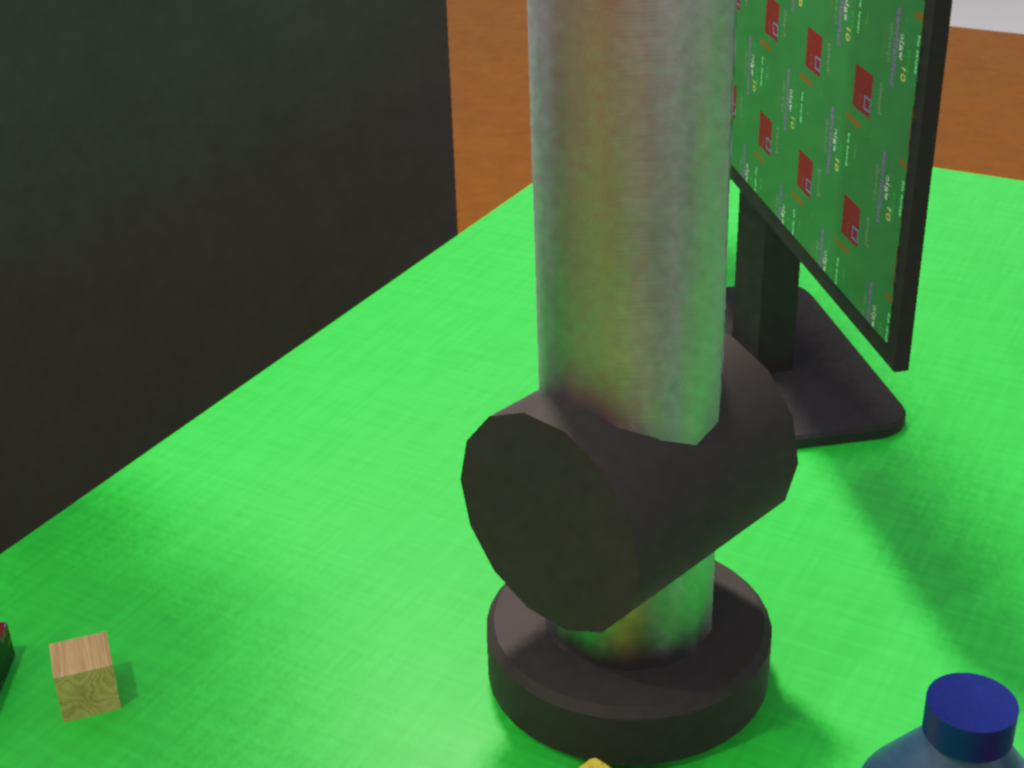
[INFO] camera distance the spot at (740,177) minus the block located at (84,676): 0.231 metres
[INFO] true distance the monitor located at (833,197) to the block located at (84,676): 0.452 metres
[INFO] the monitor located at (833,197) distance from viewpoint: 0.776 metres
[INFO] estimated depth of the spot at (695,142): 0.563 metres
[INFO] distance from camera to the spot at (281,599): 0.792 metres
[INFO] the spot at (618,228)-to-spot at (501,594) depth gap: 0.160 metres
